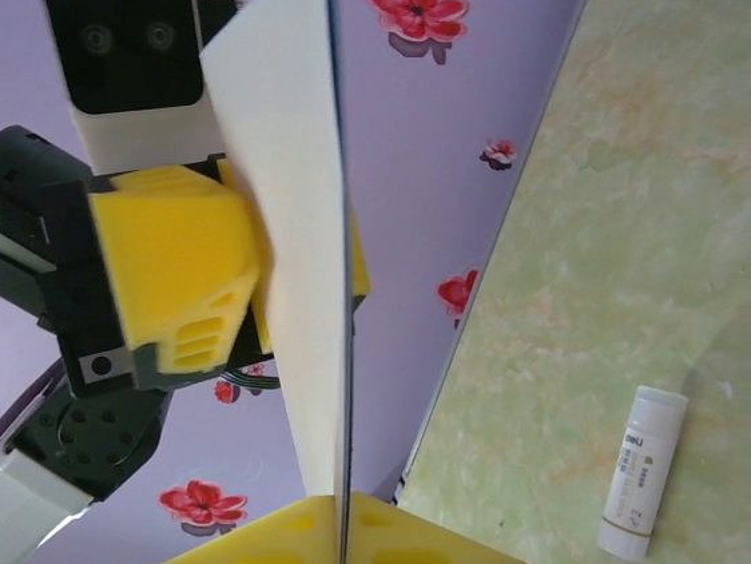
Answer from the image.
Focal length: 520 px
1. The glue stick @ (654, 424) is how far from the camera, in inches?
11.4 in.
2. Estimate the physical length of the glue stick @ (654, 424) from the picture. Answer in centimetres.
9.7 cm.
